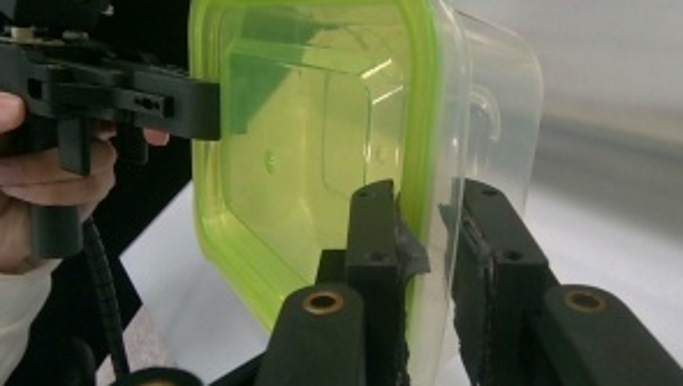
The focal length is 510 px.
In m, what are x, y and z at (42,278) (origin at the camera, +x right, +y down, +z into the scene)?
(-0.189, 0.054, 0.334)

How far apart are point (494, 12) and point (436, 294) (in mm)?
362

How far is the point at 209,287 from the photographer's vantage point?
1.388 feet

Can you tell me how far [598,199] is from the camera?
0.865 feet

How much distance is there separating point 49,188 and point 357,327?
0.836 ft

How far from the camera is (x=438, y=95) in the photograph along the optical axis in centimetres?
8.7

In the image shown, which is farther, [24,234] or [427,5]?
[24,234]

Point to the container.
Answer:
(297,125)

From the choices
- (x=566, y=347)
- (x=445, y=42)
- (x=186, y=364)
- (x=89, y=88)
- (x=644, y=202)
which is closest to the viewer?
(x=566, y=347)

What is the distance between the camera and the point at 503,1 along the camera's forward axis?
1.307 ft

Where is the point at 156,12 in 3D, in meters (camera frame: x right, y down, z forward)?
(-0.395, -0.389, 1.114)

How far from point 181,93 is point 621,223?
0.220 meters

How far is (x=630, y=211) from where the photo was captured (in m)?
0.248

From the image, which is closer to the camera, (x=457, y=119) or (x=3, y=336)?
(x=457, y=119)

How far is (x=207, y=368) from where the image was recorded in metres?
0.369

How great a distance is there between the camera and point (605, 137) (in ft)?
0.920

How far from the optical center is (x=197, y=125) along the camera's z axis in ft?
0.717

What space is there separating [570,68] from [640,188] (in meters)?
0.100
